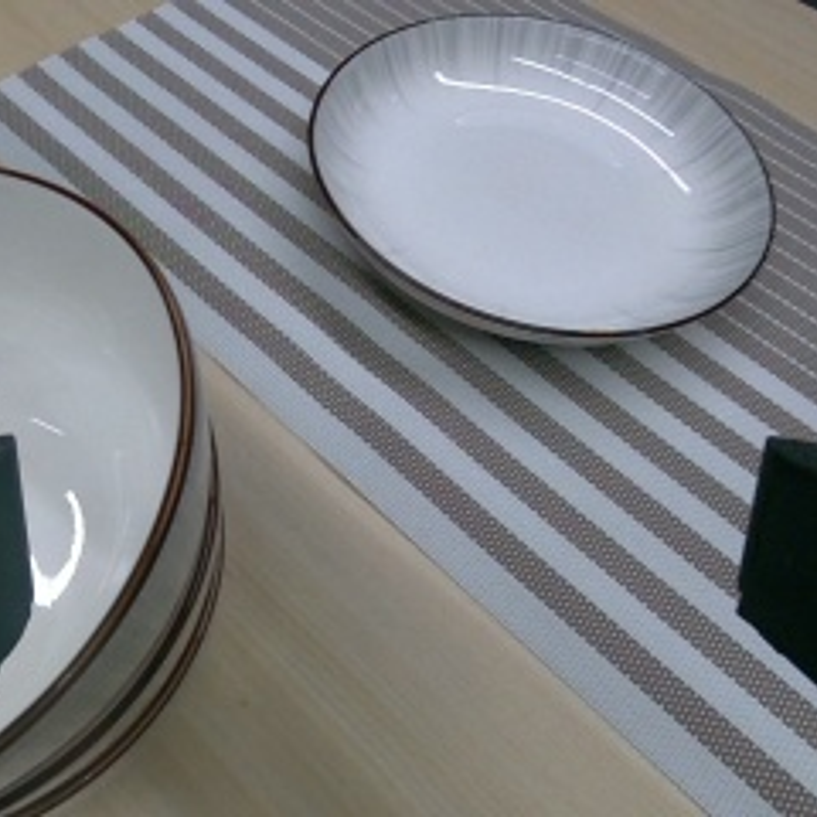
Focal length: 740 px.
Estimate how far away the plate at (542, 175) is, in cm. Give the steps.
True size ≈ 17.8 cm
Edge pixels: (318, 180), (764, 180)
Size in the image = 764 - 318 = 446 px
Depth = focal length × true size / size in the image = 740 × 17.8 / 446 = 29.5 cm
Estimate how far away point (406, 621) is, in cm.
22.4
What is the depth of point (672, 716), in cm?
21.4
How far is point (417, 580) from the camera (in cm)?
23.0
